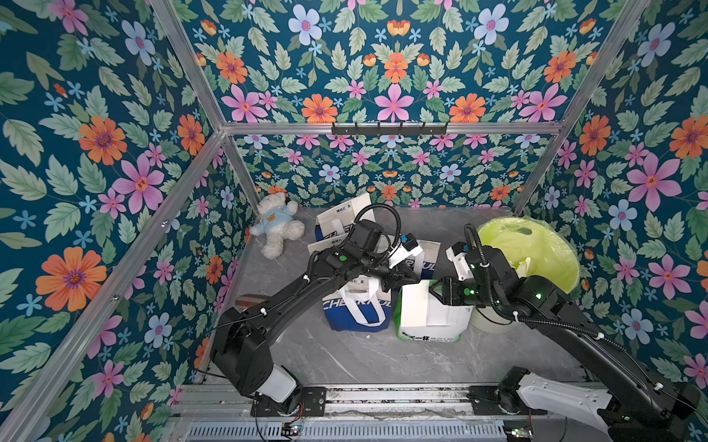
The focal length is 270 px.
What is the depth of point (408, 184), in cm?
116.9
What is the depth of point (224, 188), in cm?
101.5
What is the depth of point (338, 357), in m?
0.831
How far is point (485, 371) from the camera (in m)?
0.810
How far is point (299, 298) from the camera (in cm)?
49.1
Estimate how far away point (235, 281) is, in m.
1.049
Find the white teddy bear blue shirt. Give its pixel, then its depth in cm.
(277, 221), 107.8 cm
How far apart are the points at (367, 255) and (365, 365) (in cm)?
38.5
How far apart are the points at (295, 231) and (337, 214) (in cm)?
22.2
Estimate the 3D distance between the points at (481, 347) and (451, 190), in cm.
64.7
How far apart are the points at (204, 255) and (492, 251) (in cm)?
88.3
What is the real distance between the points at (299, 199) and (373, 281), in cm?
69.6
